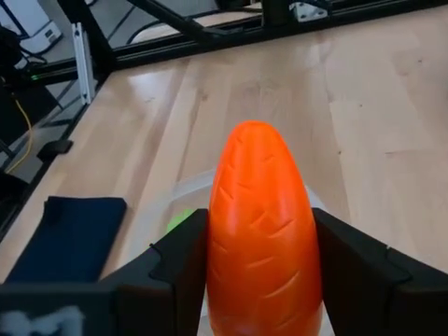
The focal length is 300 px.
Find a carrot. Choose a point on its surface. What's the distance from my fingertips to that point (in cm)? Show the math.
Where the fingertips would meet: at (258, 220), depth ≈ 10.9 cm
Carrot: at (263, 272), depth ≈ 8.3 cm
Ahead = object depth − fingertip depth = 8.3 − 10.9 = -2.6 cm
Right of the fingertips ≈ -0.1 cm
Down from the fingertips ≈ 1.0 cm
Distance = √(ahead² + right² + down²) = √((-2.6)² + (-0.1)² + 1.0²) = 2.8 cm
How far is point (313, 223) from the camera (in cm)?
9.2
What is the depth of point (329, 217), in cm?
9.5
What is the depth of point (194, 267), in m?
0.075
